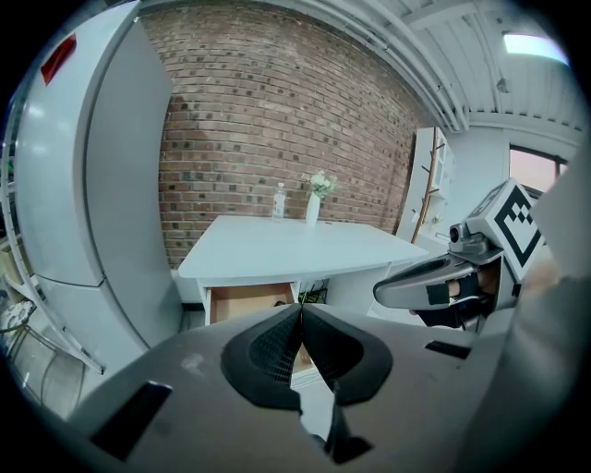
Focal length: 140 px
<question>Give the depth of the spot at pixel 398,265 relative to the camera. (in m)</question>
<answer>I'd say 0.734 m.</answer>
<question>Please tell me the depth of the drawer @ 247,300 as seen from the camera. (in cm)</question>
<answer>I'd say 48.2 cm.</answer>
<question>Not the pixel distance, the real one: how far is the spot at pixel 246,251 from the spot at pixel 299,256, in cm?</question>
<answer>That's roughly 16.6 cm.</answer>
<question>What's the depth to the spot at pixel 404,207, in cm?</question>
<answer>133.5 cm from the camera.</answer>
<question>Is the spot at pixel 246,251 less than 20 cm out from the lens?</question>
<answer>no</answer>
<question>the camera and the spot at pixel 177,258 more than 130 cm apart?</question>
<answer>no</answer>
